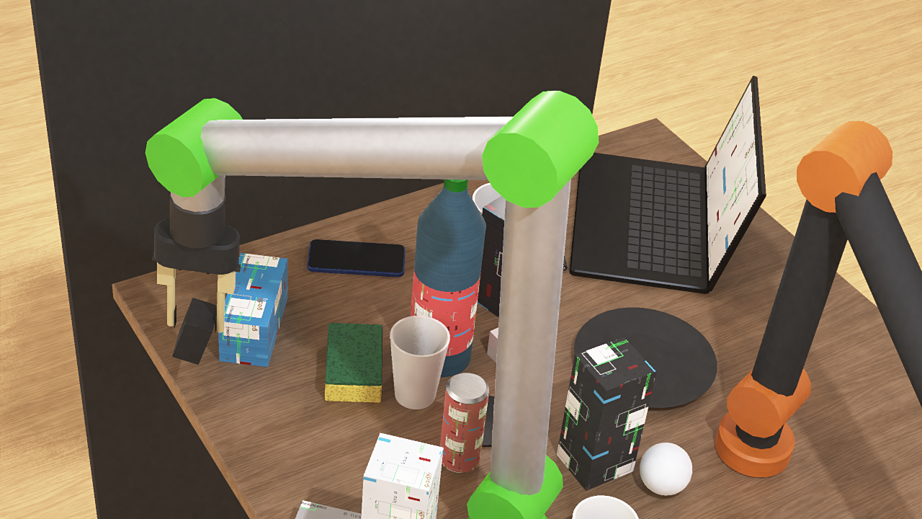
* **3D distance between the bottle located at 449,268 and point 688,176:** 0.7 metres
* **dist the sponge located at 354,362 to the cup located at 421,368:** 0.1 metres
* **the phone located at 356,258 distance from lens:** 2.1 metres
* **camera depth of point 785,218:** 3.8 metres
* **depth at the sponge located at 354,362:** 1.9 metres
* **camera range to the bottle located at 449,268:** 1.8 metres
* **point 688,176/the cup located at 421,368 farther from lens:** Point 688,176
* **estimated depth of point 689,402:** 1.9 metres
